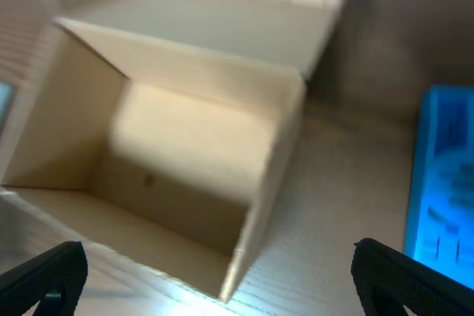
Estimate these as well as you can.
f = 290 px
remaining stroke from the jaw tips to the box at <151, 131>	20.4 cm
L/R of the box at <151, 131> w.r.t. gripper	left
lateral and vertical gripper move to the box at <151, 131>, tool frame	left 6.8 cm / down 2.6 cm
